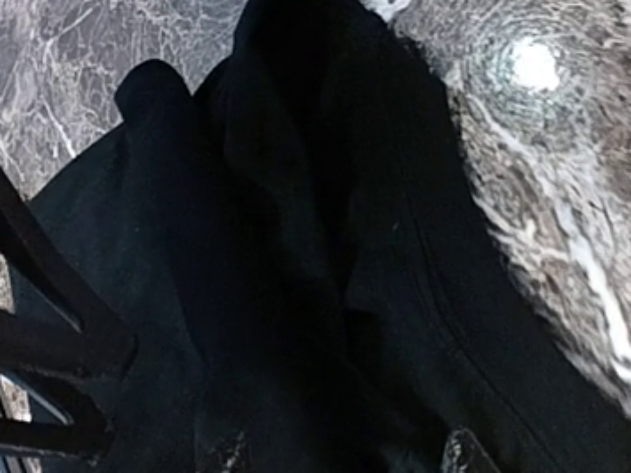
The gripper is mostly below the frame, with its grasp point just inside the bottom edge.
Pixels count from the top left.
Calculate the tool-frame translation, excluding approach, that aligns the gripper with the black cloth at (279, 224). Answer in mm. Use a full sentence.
The sideways and vertical offset from the gripper's axis to the black cloth at (279, 224) is 23 millimetres left and 25 millimetres down.
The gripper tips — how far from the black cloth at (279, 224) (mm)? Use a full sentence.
The black cloth at (279, 224) is located 117 millimetres from the end effector's fingertips.
